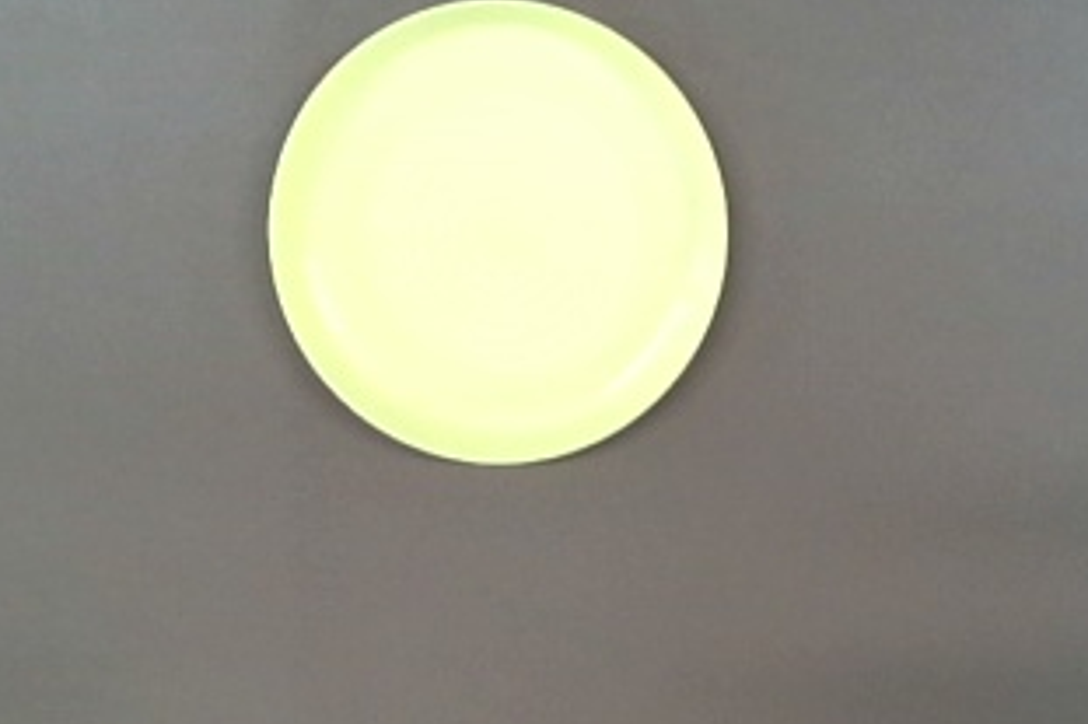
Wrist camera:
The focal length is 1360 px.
The yellow plate measures 0.187 metres across.
